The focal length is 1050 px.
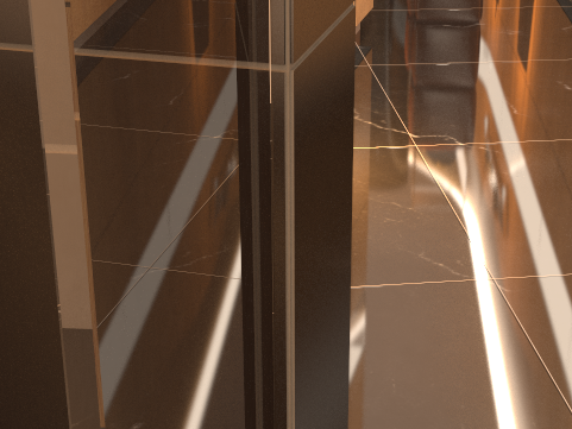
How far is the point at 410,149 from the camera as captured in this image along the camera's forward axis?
12.1ft

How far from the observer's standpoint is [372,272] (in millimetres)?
2857

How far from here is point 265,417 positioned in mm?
1489

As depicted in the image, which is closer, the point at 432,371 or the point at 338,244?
the point at 338,244

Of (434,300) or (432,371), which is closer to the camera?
(432,371)

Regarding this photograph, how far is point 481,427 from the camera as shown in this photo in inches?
87.7

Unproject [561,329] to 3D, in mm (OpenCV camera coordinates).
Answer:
(677, 283, 2578)

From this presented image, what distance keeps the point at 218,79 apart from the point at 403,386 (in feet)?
5.05

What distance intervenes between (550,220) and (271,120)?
191 centimetres

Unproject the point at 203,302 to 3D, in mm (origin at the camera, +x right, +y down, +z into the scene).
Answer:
(-70, 75, 915)

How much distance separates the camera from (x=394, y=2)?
5.71m

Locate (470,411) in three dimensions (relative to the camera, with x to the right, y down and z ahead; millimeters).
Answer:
(397, 423, 2277)

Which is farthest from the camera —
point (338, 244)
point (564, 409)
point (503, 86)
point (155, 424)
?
point (503, 86)

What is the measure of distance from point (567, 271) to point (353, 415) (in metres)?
0.89

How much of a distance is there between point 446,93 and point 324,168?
2.72 metres

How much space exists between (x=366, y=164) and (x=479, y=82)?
1063 millimetres

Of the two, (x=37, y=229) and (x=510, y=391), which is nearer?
(x=37, y=229)

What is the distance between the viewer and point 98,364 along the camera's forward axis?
57cm

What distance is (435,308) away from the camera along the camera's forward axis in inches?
105

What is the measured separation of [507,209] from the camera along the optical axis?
3222 millimetres

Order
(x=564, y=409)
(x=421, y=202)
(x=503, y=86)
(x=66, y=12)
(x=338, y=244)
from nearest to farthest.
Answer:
(x=66, y=12), (x=338, y=244), (x=564, y=409), (x=421, y=202), (x=503, y=86)

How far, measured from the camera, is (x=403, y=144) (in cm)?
374

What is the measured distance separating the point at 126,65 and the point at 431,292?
221 cm
